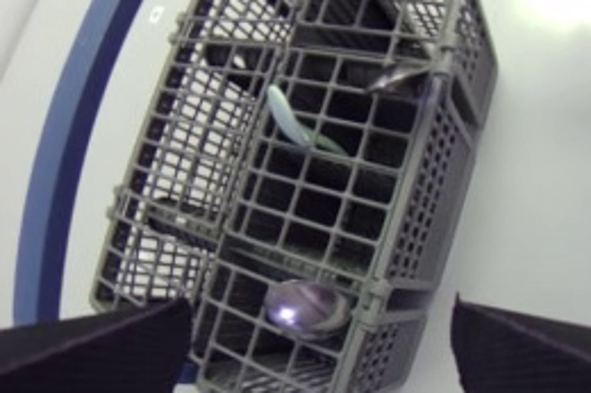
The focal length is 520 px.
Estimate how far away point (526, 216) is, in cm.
28.3
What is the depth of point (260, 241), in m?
0.217
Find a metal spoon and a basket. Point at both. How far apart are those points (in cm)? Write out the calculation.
Metal spoon: at (301, 303), depth: about 18.6 cm
Basket: at (301, 151), depth: about 21.7 cm
Gap in the image plane: about 5.8 cm
Depth gap = 21.7 - 18.6 = 3.1 cm
Total distance = sqrt(gap in the image plane^2 + depth gap^2) = sqrt(5.8^2 + 3.1^2) = 6.6 cm
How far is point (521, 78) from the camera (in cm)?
30.2
